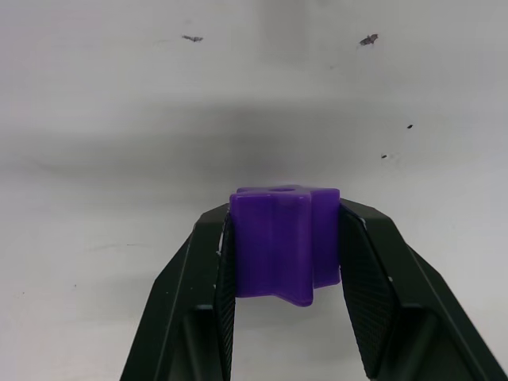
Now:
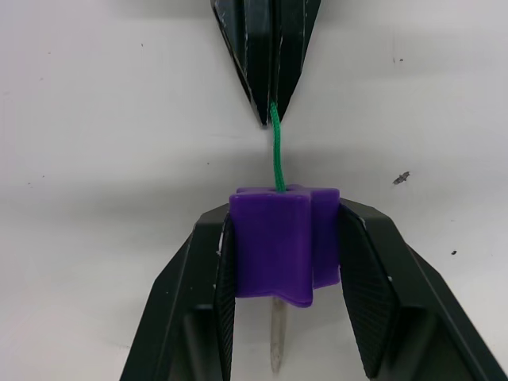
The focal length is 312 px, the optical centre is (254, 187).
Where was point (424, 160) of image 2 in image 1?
[394, 27]
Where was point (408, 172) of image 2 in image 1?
[376, 36]
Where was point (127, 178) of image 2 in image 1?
out of view
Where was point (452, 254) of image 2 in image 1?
[407, 129]
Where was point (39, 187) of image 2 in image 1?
out of view
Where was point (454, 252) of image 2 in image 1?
[409, 127]
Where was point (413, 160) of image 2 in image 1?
[383, 24]
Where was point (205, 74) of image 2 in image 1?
out of view
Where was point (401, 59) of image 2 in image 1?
out of view
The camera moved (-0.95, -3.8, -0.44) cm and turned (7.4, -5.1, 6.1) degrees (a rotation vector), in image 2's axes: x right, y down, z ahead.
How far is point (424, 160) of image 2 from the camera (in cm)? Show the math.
In image 1: (394, 27)
Lens distortion: small
Without the rotation = (394, 27) rotated by (-7.4, 5.1, -6.1) degrees = (403, 55)
Parallax in y = 55 - 160 = -105 px
Pixels from centre = 55 - 187 = -132 px
Depth = (focal length · move down - pixels from centre · move ahead) / parallax = (312 · (-3.8) - (-132) · (-0.44)) / (-105) = (-1185.6 - 58.08) / (-105) = -1243.68 / (-105) = 11.8 cm
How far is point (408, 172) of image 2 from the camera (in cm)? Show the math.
In image 1: (376, 36)
Lens distortion: small
Without the rotation = (376, 36) rotated by (-7.4, 5.1, -6.1) degrees = (387, 66)
Parallax in y = 66 - 172 = -106 px
Pixels from centre = 66 - 187 = -121 px
Depth = (focal length · move down - pixels from centre · move ahead) / parallax = (312 · (-3.8) - (-121) · (-0.44)) / (-106) = (-1185.6 - 53.24) / (-106) = -1238.84 / (-106) = 11.7 cm
